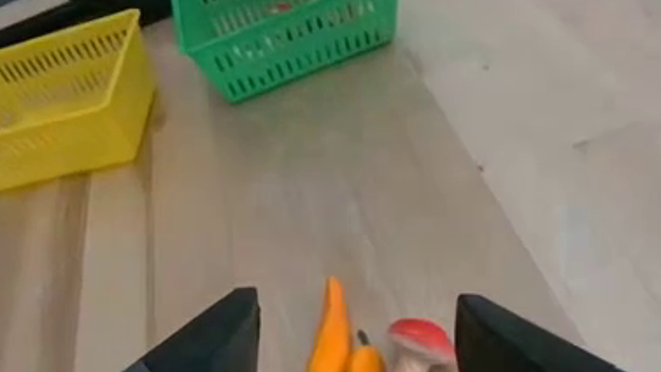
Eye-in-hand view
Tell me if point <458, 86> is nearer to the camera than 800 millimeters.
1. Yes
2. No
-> 1
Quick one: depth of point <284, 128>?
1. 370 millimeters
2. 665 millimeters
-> 1
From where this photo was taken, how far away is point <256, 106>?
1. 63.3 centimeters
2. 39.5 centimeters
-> 2
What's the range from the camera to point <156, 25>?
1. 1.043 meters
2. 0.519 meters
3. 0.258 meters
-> 2
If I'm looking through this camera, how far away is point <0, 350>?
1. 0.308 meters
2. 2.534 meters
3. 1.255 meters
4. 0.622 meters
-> 1
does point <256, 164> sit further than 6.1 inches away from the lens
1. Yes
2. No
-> 1
